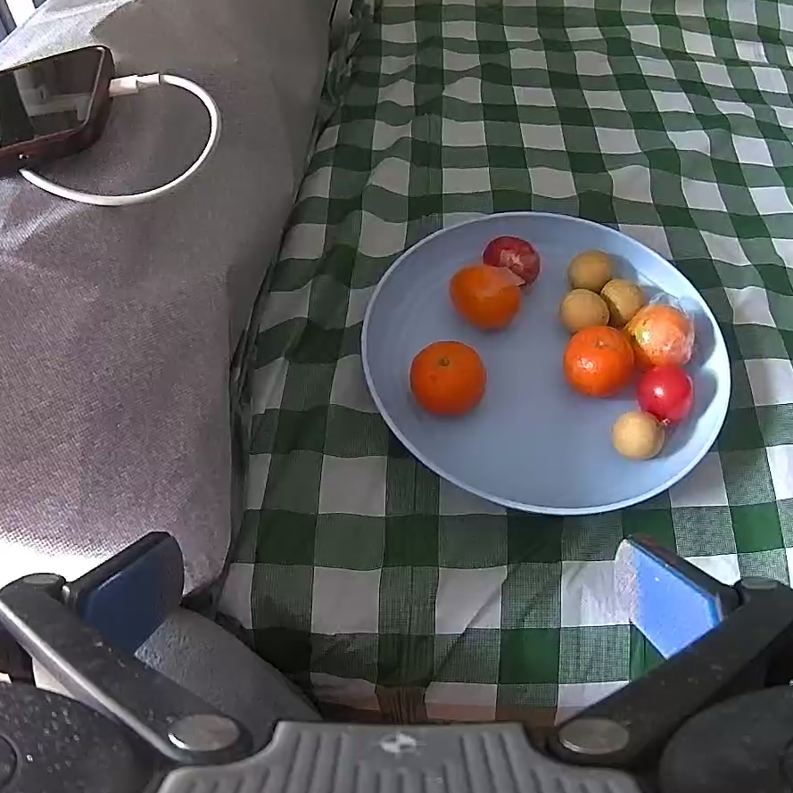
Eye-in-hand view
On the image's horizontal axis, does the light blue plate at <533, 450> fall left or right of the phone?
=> right
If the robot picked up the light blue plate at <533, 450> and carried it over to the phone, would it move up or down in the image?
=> up
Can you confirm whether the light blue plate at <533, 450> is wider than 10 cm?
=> yes
